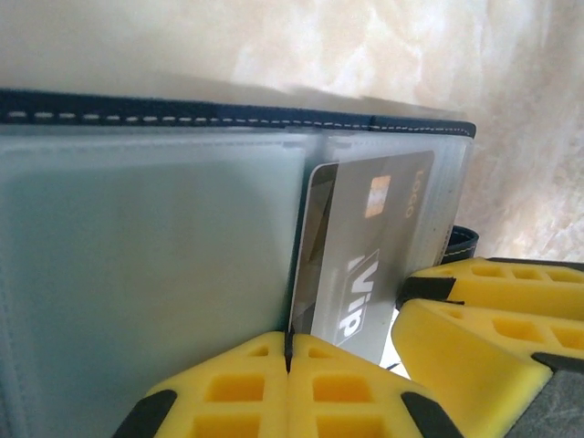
How far does the hand need to go straight ahead to be even with the grey credit card at (374, 237)? Use a full sentence. Answer: Projected onto the approach axis, the distance from the fingertips to the grey credit card at (374, 237) comes to 2.0 cm.
Can you confirm the jaws are lined up with the grey credit card at (374, 237) to within 2 cm? True or false? Answer: False.
